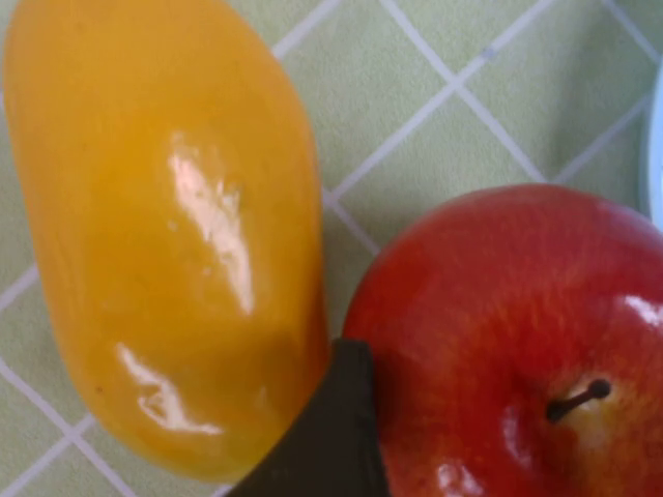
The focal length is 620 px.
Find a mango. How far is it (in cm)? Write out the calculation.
Pixel: (171, 229)
Opposite edges: (35, 251), (320, 218)
Span in pixels = √((320 − 35)² + (251 − 218)²) = 287 px
True span ≈ 6.2 cm
Depth = focal length × true span ÷ span in pixels = 620 × 6.2 ÷ 287 = 13.4 cm
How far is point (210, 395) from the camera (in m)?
0.12
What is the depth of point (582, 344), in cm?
10.1
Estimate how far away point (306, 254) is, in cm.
13.7
